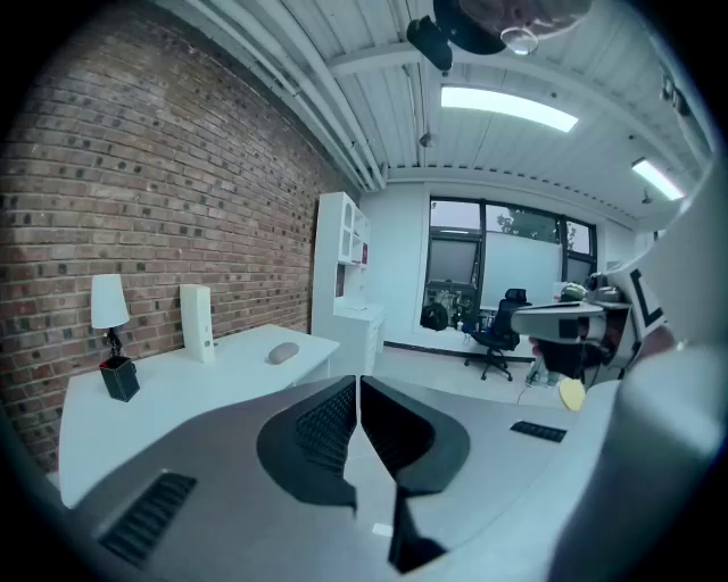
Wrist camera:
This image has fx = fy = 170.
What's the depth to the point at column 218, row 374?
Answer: Approx. 509 millimeters
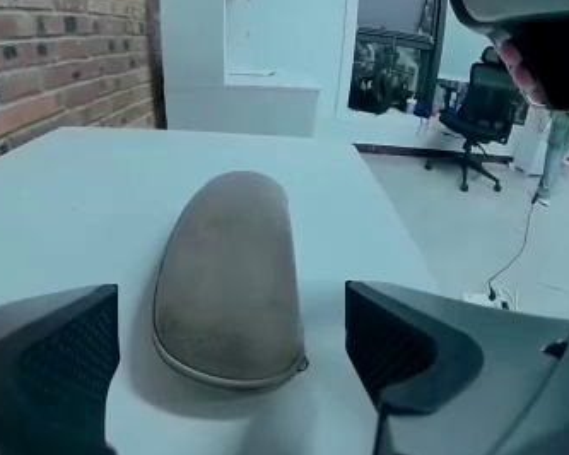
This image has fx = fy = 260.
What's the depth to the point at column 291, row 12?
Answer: Approx. 1540 millimeters
